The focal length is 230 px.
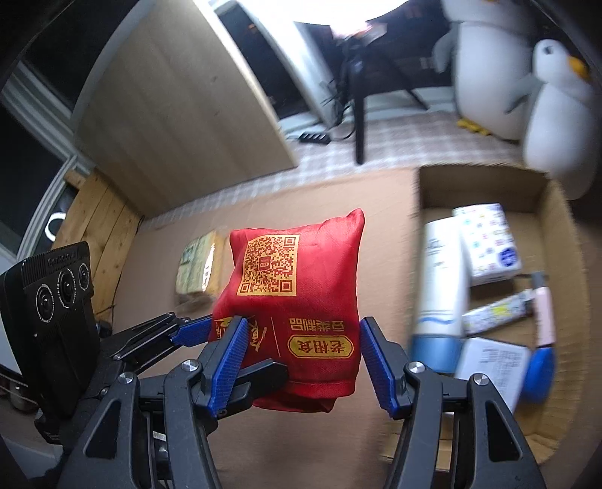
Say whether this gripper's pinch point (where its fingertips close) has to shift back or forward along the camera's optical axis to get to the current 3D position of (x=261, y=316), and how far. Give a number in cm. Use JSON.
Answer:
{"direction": "back", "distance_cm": 1.9}

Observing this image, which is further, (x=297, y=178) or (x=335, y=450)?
(x=297, y=178)

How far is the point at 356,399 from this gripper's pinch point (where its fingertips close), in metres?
0.130

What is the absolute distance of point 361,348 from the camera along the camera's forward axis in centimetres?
10.6

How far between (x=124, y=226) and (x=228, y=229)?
0.489 m

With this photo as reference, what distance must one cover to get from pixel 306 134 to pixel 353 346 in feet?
1.363

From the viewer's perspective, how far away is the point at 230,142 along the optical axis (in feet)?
1.172

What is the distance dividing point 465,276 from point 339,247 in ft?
0.431

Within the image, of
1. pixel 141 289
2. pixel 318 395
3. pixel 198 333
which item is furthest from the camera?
pixel 141 289

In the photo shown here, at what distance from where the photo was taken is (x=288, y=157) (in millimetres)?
368

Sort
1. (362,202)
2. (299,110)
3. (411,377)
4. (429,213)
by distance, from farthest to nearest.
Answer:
(299,110) > (362,202) > (429,213) > (411,377)

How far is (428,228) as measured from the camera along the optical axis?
21.5 cm

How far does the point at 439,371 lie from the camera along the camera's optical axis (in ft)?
0.465

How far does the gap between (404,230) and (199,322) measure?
22.8 cm

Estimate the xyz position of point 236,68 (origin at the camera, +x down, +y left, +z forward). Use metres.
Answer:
(-0.277, 0.095, 0.241)

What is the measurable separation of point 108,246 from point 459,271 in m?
0.816

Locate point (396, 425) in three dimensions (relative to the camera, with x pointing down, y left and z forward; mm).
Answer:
(158, -89, 162)

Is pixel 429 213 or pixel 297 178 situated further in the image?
pixel 297 178

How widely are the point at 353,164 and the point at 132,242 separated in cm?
71.0

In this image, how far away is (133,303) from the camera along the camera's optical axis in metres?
0.457

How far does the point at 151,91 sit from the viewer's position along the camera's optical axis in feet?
0.878

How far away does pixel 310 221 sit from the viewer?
0.312 metres

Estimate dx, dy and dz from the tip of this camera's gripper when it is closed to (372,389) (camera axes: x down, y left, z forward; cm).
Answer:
(9.0, -6.7, 6.1)

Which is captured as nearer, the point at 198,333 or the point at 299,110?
the point at 198,333

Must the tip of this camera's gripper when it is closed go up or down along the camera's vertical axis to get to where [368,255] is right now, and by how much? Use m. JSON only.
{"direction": "up", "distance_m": 0.040}

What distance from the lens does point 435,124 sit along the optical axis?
29.4 centimetres

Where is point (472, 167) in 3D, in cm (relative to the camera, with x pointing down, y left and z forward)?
(-9.1, -17.1, 17.2)
